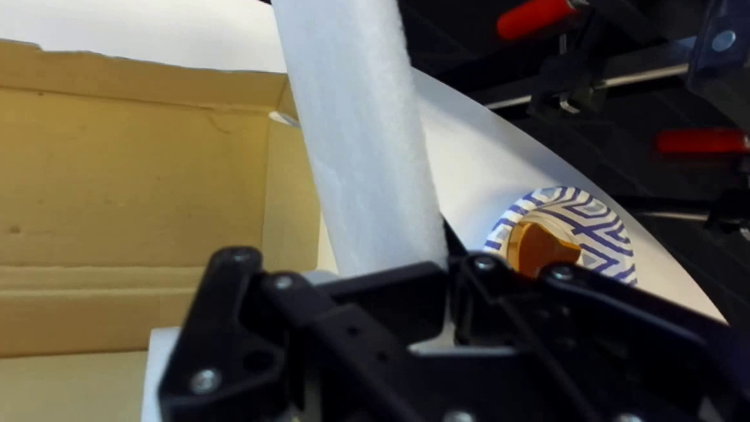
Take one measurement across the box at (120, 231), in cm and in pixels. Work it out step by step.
Actual size ~ 18.9 cm
Endpoints: (120, 59), (120, 350)
Size in pixels = 350 - 59 = 291 px
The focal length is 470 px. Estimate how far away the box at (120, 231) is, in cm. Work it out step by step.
Distance = focal length * actual size / size in pixels = 470 * 18.9 / 291 = 30.5 cm
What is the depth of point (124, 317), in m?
0.32
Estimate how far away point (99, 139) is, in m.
0.30
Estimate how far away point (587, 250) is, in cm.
41.1
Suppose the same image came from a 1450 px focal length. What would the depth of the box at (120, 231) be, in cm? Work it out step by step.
Distance = focal length * actual size / size in pixels = 1450 * 18.9 / 291 = 94.2 cm
